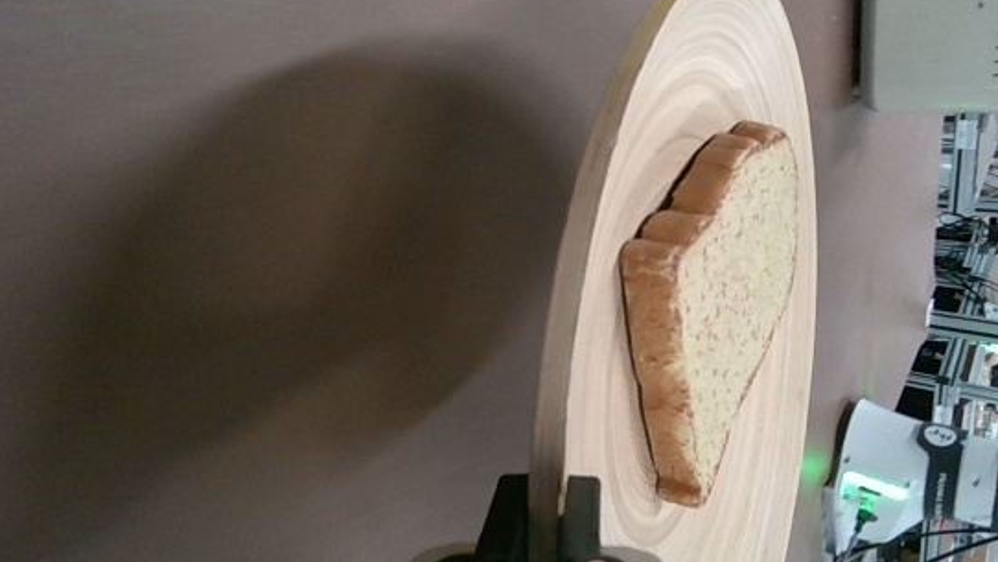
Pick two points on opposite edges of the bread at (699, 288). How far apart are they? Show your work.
True span ≈ 12.4 cm
Edge pixels: (645, 423), (766, 126)
Span in pixels = √((766 - 645)² + (423 - 126)²) = 321 px
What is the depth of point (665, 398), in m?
0.250
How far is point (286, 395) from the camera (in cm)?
23.9
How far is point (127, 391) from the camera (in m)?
0.197
